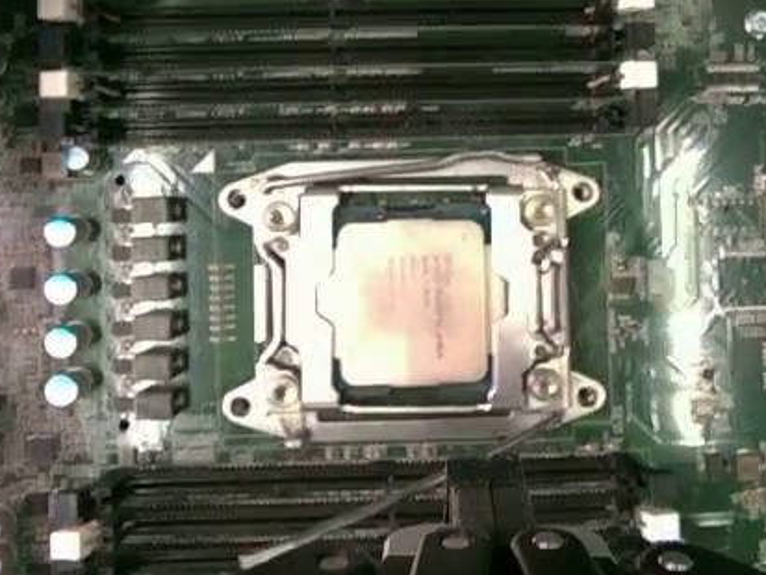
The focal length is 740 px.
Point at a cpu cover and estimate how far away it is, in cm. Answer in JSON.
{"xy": [282, 286], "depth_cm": 19.4}
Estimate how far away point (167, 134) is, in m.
0.199
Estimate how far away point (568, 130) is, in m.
0.200
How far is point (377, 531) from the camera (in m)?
0.193
